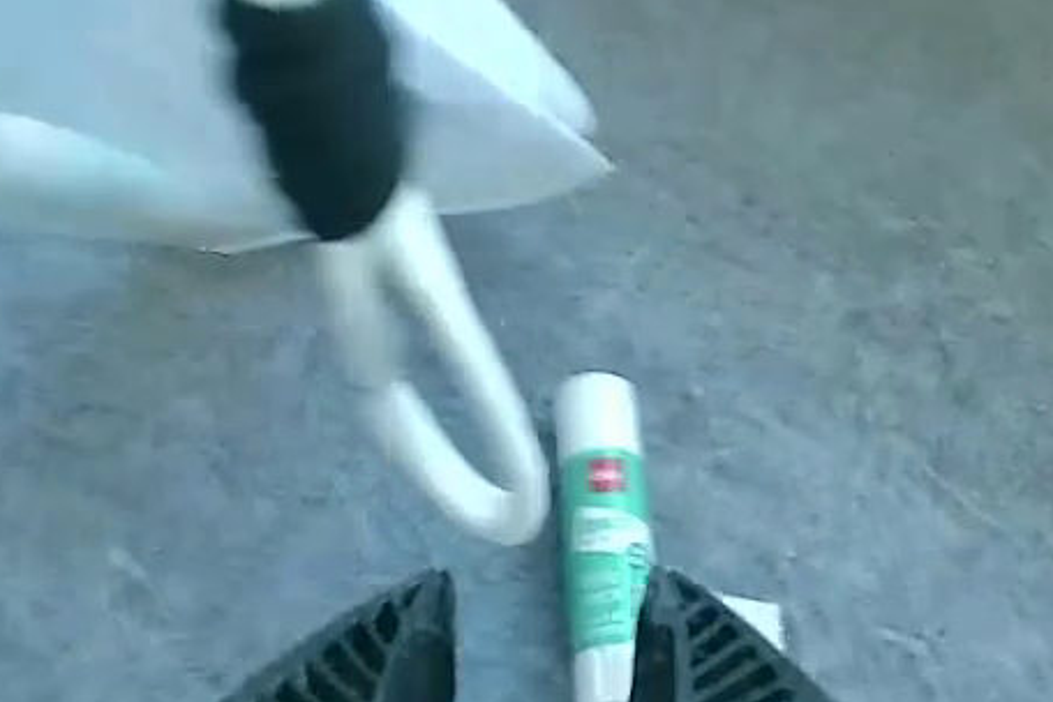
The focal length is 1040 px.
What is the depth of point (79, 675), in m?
0.237
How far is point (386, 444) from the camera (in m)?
0.266
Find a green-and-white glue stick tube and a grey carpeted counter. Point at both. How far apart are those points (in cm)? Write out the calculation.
Green-and-white glue stick tube: pixel (599, 529), depth ≈ 23.5 cm
Grey carpeted counter: pixel (964, 308), depth ≈ 28.1 cm
Difference in the image plane ≈ 11.5 cm
Depth difference = 28.1 − 23.5 = 4.6 cm
Distance = √(difference in the image plane² + depth difference²) = √(11.5² + 4.6²) = 12.4 cm
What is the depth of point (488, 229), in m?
0.302
